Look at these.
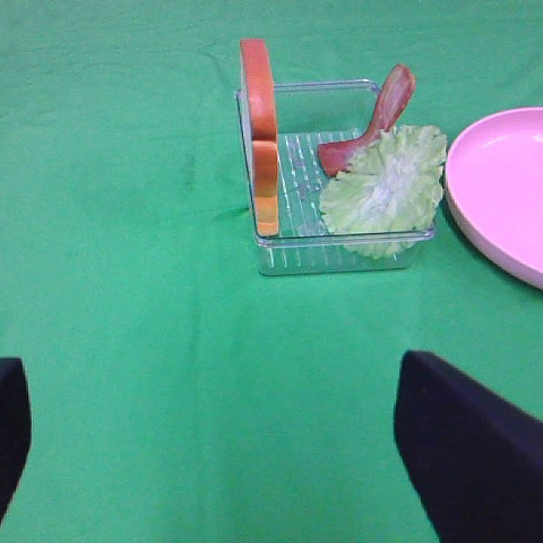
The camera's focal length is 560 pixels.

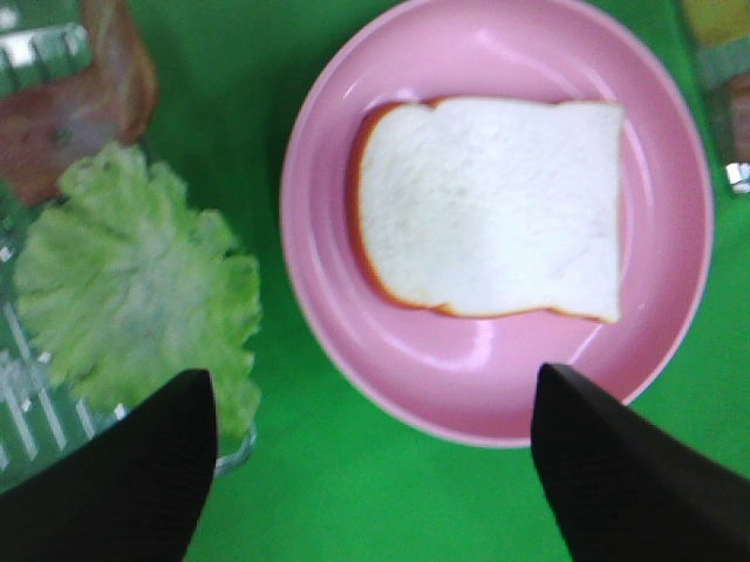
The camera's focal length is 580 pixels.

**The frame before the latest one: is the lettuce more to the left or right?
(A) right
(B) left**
(A) right

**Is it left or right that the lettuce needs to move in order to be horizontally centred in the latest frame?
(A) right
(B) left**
(A) right

